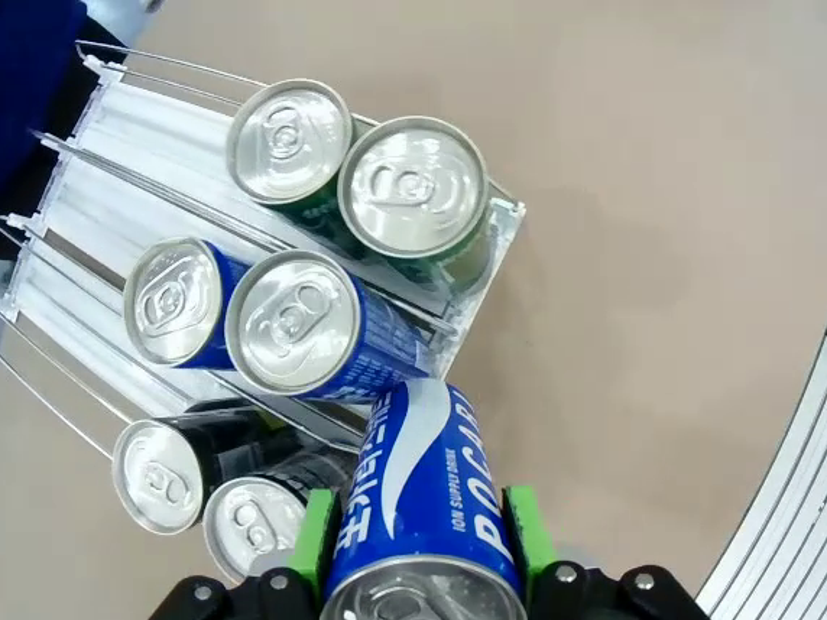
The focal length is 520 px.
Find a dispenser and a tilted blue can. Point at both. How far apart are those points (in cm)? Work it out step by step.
Dispenser: at (90, 136), depth ≈ 34.9 cm
Tilted blue can: at (422, 493), depth ≈ 12.6 cm
Gap across the image ≈ 35.4 cm
Depth gap = 34.9 - 12.6 = 22.3 cm
Straight-line distance = √(gap across the image² + depth gap²) = √(35.4² + 22.3²) = 41.8 cm
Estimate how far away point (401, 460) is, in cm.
14.4
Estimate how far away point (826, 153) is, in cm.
28.0
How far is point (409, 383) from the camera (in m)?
0.21
